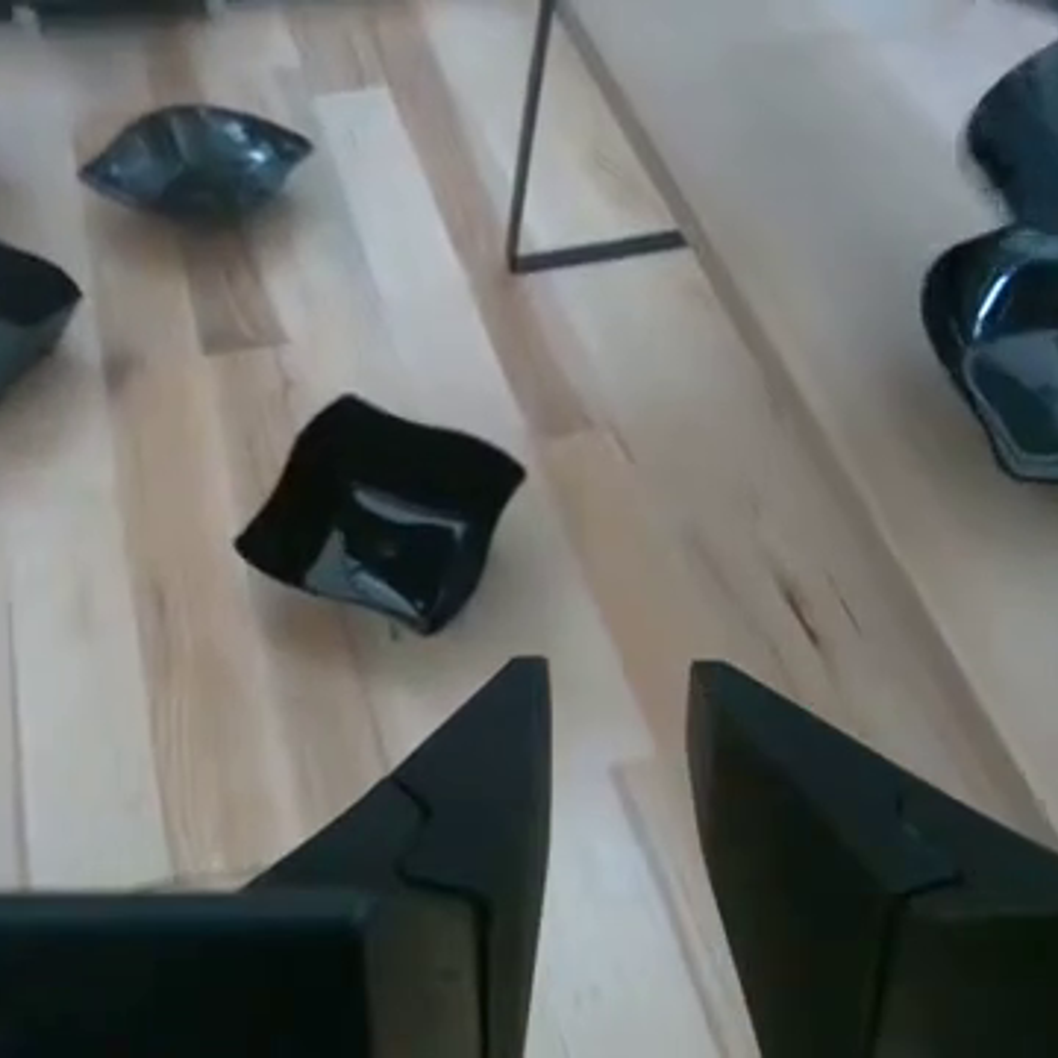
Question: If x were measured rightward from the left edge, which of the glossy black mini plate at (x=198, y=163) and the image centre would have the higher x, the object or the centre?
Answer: the centre

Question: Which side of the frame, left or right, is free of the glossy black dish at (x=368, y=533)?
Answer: right

